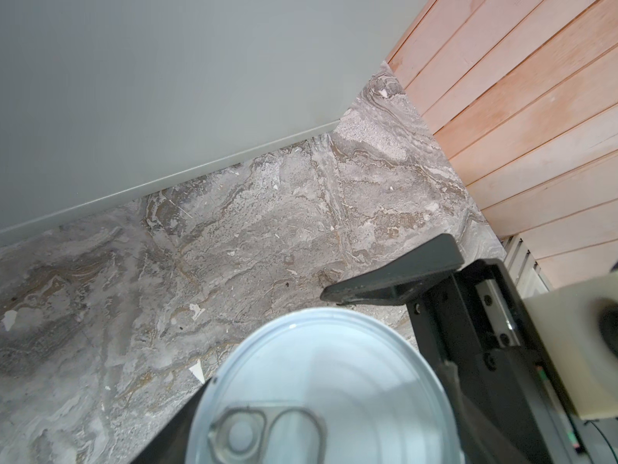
**Question:** Check which of the surface at 123,41 and the surface at 568,418 is farther from the camera. Use a full sentence.
**Answer:** Of the surface at 123,41 and the surface at 568,418, the more distant from the viewpoint is the surface at 123,41.

**Question:** Answer this for the image: the surface at 289,386 closer to the camera than the surface at 120,41?
**Answer:** yes

**Question:** How far off is the surface at 366,52 from whoever took this picture? Report lengths in m. No need to be exact. Use a full sentence.
**Answer:** The surface at 366,52 sits 0.26 meters from the camera.

**Question:** What's the distance to the surface at 141,405 from the camera position? Report lengths in m. No need to be exact. Use a full sentence.
**Answer:** The surface at 141,405 has a depth from the camera of 0.21 meters.

**Question:** I'd like to know the distance between the surface at 123,41 and the surface at 201,172. Report lengths in m. No need to be exact. Use a full sentence.
**Answer:** In the real scene, the surface at 123,41 and the surface at 201,172 are separated by 0.15 meters, point to point.

**Question:** Taking 0.1 meters as the threshold, is the surface at 201,172 beyond it from the camera?
**Answer:** yes

**Question:** Calculate the distance from the surface at 141,405 to the surface at 289,386. Report lengths in m. No need to be exact. Use a full sentence.
**Answer:** The distance separating the surface at 141,405 and the surface at 289,386 is roughly 0.20 meters.

**Question:** Length of the straight line joining the surface at 366,52 and the surface at 120,41? Report lengths in m. No need to be exact. Use a full sentence.
**Answer:** The distance of the surface at 366,52 from the surface at 120,41 is about 0.21 meters.

